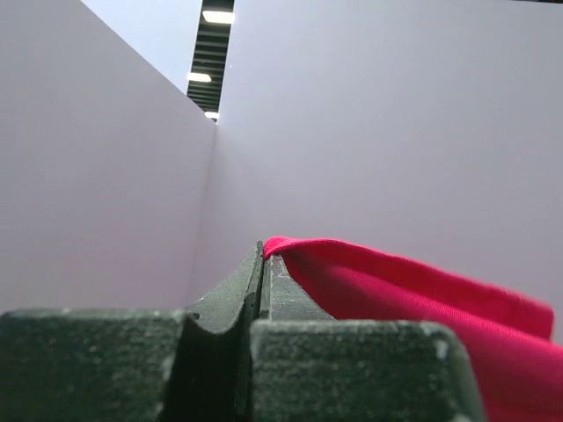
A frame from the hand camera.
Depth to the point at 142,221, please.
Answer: 0.568 m
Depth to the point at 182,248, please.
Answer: 0.716 m
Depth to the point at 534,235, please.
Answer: 0.658 m
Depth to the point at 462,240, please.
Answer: 0.680 m
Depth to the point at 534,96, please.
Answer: 0.677 m
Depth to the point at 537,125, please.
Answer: 0.671 m
